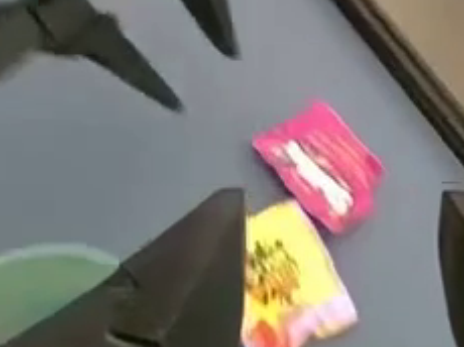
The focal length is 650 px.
<question>Is the magenta square packet at (327, 166) too wide for the robot's fingers, which open to 10cm? Format: JSON</question>
<answer>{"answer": false}</answer>
<question>With respect to the picture, does the yellow square packet at (301, 307) head down or up to reach the magenta square packet at (327, 166)? Format: JSON</question>
<answer>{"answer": "up"}</answer>
<question>State which way the magenta square packet at (327, 166) must move sideways for it to be horizontally centred in the photo. Format: JSON</question>
<answer>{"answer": "left"}</answer>
